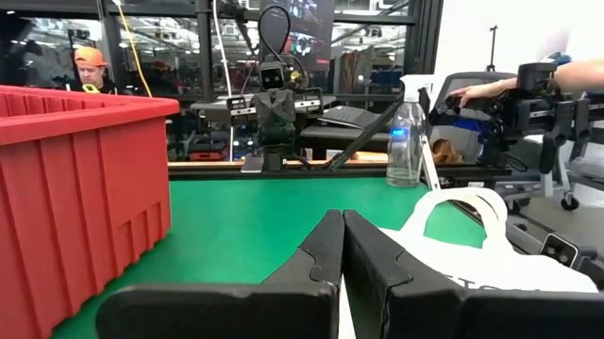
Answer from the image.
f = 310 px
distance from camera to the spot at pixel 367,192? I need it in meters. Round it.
0.69 m

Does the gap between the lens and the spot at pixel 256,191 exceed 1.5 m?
no

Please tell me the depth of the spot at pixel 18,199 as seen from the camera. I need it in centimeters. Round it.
24 cm

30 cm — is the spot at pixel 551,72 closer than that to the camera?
no

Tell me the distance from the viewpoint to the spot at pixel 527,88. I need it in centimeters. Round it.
69 cm

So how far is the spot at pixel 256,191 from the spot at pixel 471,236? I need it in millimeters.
429 mm

